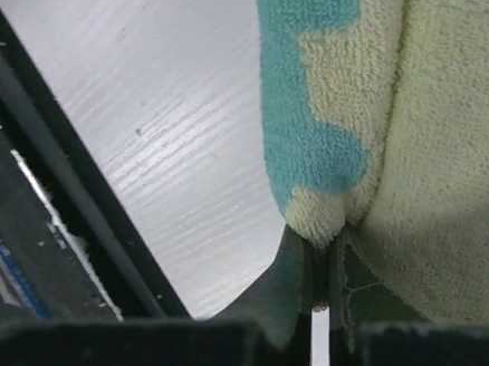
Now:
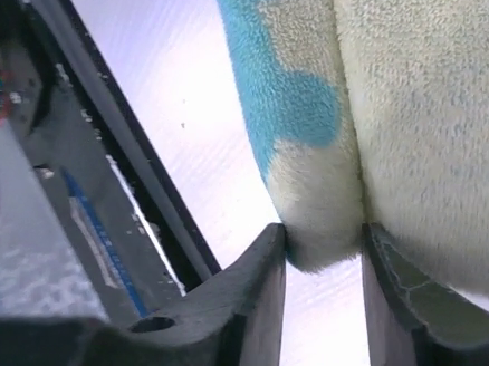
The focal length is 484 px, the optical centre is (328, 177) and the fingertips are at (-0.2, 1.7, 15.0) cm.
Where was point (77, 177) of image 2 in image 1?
out of view
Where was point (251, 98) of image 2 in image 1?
[273, 134]
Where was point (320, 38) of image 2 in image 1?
[365, 98]
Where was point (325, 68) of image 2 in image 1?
[362, 129]
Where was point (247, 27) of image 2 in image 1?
[282, 58]
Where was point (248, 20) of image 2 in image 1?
[284, 51]
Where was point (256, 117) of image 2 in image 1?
[275, 157]
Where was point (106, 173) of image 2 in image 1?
[9, 171]
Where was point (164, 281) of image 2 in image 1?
[92, 303]
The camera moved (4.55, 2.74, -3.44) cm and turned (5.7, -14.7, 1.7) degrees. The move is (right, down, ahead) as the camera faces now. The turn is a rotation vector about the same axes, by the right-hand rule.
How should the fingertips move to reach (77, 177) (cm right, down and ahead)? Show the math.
In image 1: out of view, so can't triangulate
Estimated depth ≈ 32.1 cm
Right of the camera = (x - centre x) * depth / focal length = (77 - 328) * 32.1 / 484 = -16.6 cm
Down from the camera = (y - centre y) * depth / focal length = (177 - 177) * 32.1 / 484 = 0.0 cm
Offset = (right, down, depth) - fingertips = (-16.6, 0.0, 32.1) - (-0.2, 1.7, 15.0) = (-16.4, -1.7, 17.1) cm
If I closed now, would that point be between the fingertips? no
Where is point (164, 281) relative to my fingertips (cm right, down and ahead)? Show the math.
In image 1: (92, 303)
Lens distortion: small
Corrected for the turn = (92, 303) rotated by (-5.7, 14.7, -1.7) degrees = (231, 348)
Shift in x = 231 - 164 = 67 px
Pixels from centre = 231 - 328 = -97 px
Depth = (focal length * move right - pixels from centre * move ahead) / shift = (484 * 4.55 - (-97) * (-3.44)) / 67 = (2202.2 - 333.68) / 67 = 1868.52 / 67 = 27.9 cm
Right of the camera = (x - centre x) * depth / focal length = (164 - 328) * 27.9 / 484 = -9.5 cm
Down from the camera = (y - centre y) * depth / focal length = (281 - 177) * 27.9 / 484 = 6.0 cm
Offset = (right, down, depth) - fingertips = (-9.5, 6.0, 27.9) - (-0.2, 1.7, 15.0) = (-9.3, 4.3, 12.9) cm
If I closed now, would that point be between the fingertips? no
